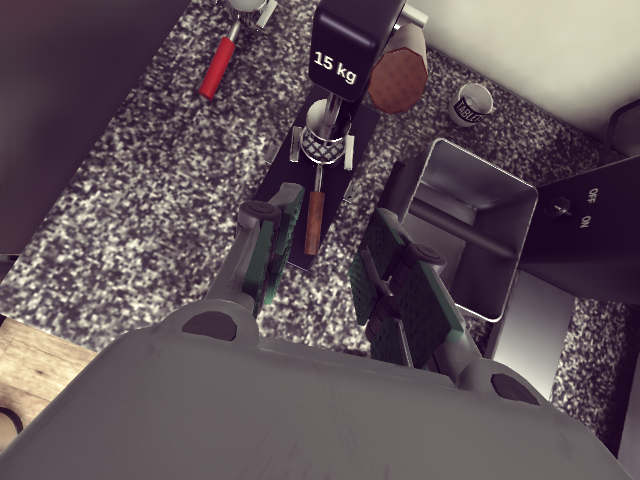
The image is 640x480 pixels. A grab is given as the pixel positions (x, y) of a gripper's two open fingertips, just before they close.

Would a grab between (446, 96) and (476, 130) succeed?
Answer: Yes

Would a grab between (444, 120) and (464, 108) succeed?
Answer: Yes

